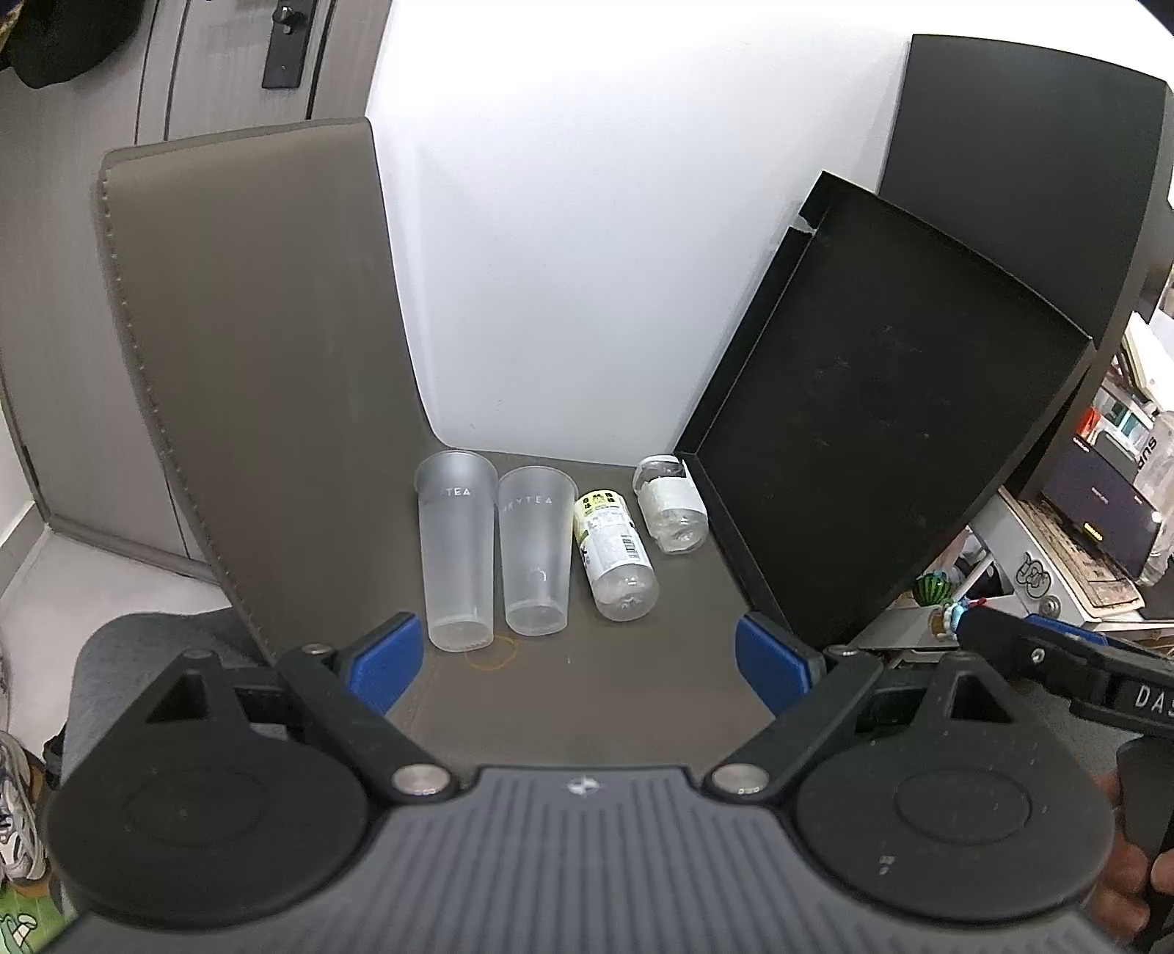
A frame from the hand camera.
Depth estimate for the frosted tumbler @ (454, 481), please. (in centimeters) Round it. Close to 49 cm.
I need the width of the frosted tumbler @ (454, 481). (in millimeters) 64 mm
